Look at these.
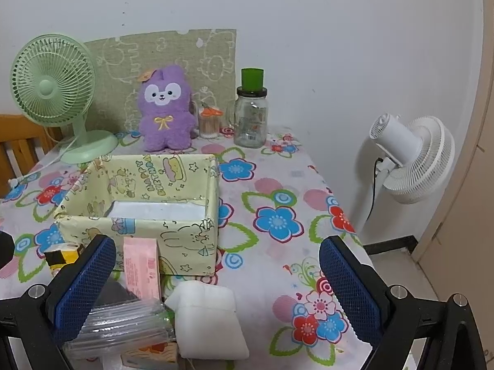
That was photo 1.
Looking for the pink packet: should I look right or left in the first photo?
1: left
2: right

1

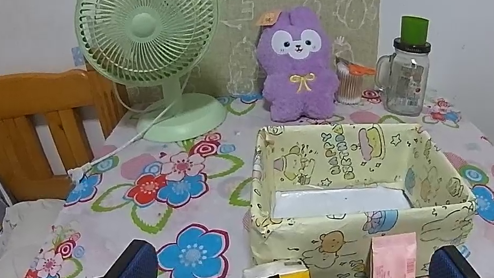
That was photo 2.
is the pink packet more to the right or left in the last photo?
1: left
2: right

2

